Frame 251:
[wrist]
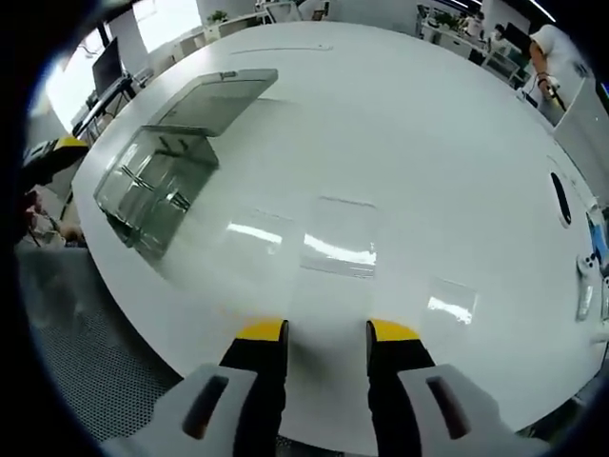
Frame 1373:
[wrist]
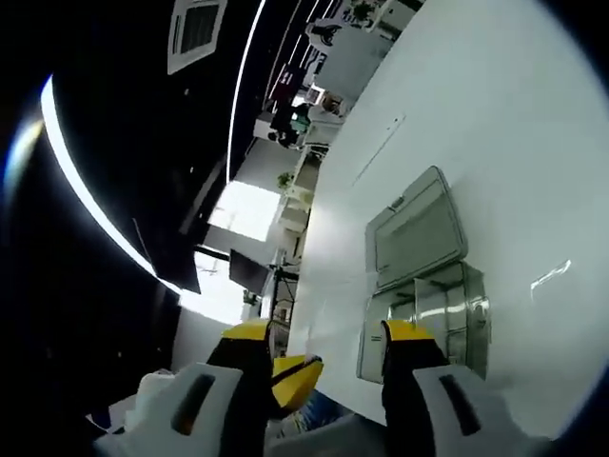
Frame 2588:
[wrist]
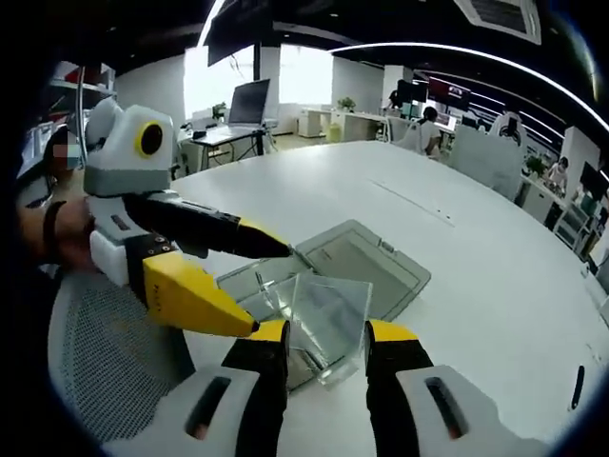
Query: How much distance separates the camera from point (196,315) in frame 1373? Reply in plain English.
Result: 356.5 cm.
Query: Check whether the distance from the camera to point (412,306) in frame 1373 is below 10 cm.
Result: No.
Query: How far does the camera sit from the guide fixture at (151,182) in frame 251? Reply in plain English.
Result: About 17.4 cm from the camera.
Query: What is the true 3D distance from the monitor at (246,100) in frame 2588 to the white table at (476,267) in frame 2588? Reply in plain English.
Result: Close to 111.6 cm.
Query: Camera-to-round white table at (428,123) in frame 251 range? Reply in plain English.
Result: It's 19.8 cm away.
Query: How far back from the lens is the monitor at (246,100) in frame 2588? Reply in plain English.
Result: Approximately 79.9 cm.
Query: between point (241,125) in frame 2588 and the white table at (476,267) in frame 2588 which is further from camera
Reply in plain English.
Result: Farther: point (241,125) in frame 2588
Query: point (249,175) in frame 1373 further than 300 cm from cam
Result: Yes.
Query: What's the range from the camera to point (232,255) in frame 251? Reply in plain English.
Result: 14.0 cm or so.
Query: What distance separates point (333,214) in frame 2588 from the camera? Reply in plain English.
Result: 44.1 cm, roughly.
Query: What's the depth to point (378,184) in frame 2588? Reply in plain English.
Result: The camera is 59.5 cm from point (378,184) in frame 2588.
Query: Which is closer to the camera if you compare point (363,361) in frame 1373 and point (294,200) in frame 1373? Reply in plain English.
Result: The nearer one is point (363,361) in frame 1373.
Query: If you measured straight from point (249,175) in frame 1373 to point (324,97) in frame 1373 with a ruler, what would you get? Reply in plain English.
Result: Roughly 356.5 cm.
